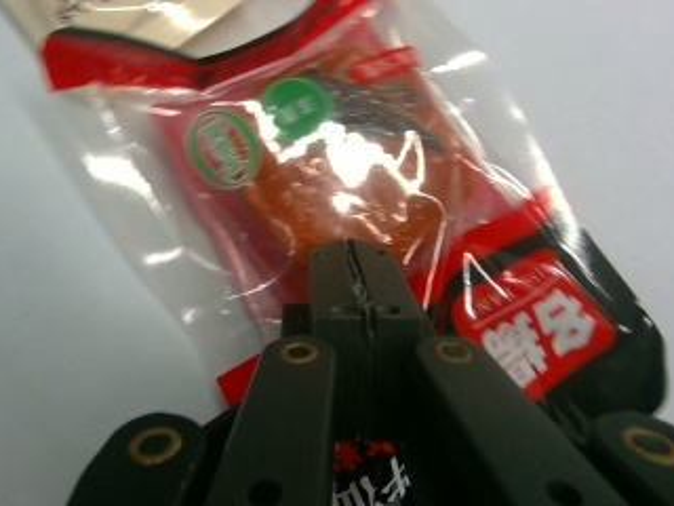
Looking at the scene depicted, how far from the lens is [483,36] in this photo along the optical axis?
166 millimetres

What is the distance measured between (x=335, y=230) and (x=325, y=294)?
26mm

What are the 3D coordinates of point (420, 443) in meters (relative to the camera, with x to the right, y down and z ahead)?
(0.013, 0.029, 0.071)

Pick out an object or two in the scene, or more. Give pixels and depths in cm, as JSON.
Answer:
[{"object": "red snack packet", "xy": [357, 199], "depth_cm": 11.3}]

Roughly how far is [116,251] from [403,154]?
7.9 cm

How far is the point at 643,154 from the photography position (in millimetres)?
168

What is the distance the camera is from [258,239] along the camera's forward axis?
10.5 cm

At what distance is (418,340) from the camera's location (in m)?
0.079

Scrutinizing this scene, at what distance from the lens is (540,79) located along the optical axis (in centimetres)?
16.6

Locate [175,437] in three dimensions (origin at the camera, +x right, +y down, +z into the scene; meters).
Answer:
(-0.020, 0.023, 0.056)

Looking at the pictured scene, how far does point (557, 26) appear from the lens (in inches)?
6.89

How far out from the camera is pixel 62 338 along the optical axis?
0.110 metres

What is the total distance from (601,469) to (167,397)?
9.3 cm

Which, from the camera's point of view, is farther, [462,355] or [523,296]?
[523,296]

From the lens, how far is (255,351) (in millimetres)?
98

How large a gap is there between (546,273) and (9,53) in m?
0.157

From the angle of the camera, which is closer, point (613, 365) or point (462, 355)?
point (462, 355)

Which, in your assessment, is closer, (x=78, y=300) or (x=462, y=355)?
(x=462, y=355)
